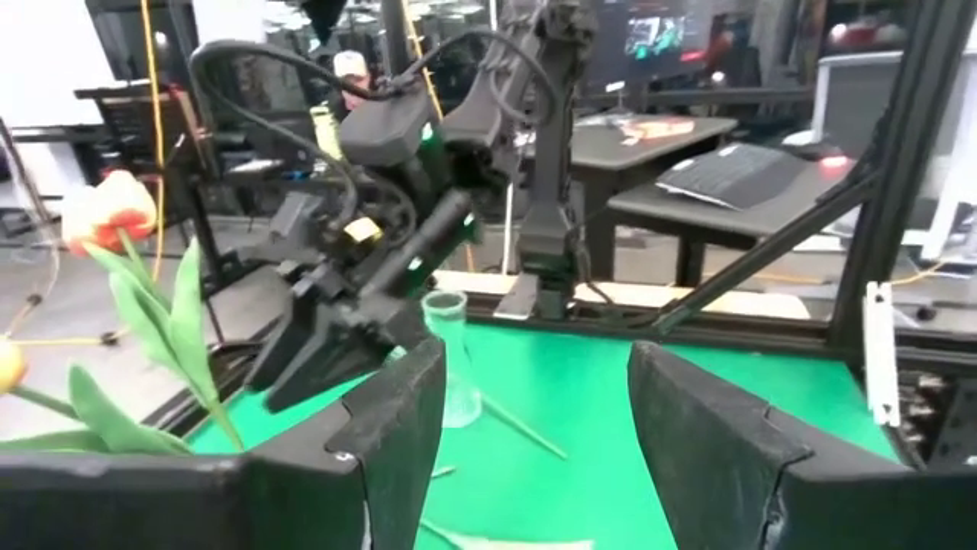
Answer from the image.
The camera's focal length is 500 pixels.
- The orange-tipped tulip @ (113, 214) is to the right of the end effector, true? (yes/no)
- no
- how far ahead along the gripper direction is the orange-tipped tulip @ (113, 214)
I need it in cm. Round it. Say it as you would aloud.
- eighteen centimetres
